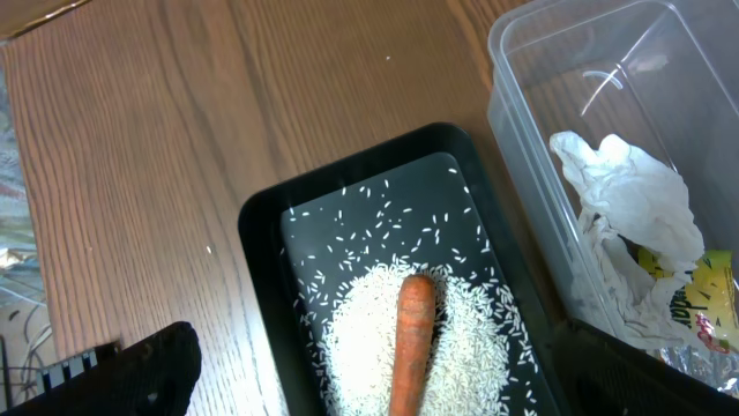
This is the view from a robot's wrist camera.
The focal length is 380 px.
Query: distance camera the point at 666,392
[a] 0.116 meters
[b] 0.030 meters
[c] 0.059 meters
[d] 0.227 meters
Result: c
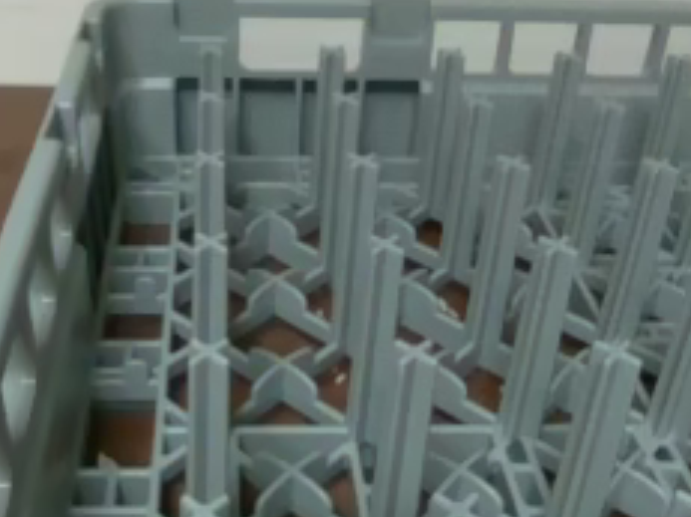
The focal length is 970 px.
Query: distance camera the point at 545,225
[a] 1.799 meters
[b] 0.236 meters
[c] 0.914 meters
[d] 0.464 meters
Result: d
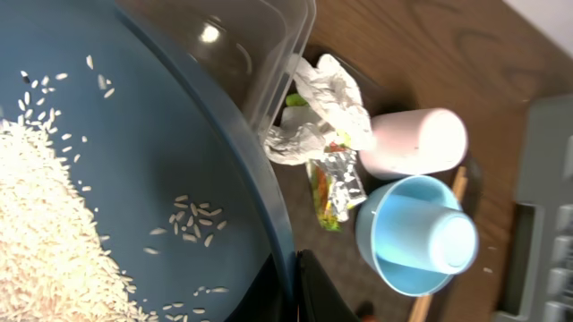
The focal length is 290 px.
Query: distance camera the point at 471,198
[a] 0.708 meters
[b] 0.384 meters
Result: b
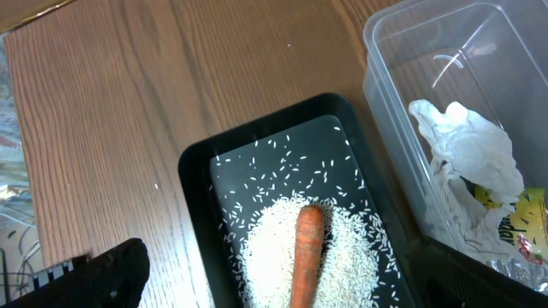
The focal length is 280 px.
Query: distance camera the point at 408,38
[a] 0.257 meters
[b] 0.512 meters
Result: a
